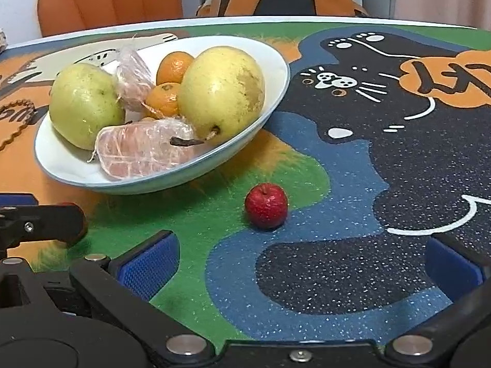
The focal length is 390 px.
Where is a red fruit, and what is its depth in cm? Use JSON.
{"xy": [264, 205], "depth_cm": 20.6}
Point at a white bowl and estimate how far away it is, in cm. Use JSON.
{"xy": [61, 161], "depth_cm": 24.4}
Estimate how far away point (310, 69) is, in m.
0.366
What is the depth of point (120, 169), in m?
0.237
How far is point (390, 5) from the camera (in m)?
0.713
